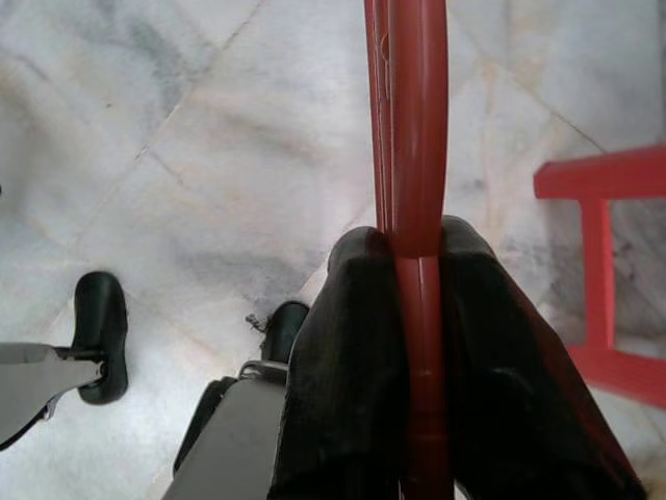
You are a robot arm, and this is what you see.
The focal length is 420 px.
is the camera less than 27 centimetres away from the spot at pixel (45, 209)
no
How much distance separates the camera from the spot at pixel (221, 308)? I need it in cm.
approximately 61.4 centimetres
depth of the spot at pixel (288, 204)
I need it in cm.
approximately 61.6 centimetres
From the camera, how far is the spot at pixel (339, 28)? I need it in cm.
approximately 61.5 centimetres
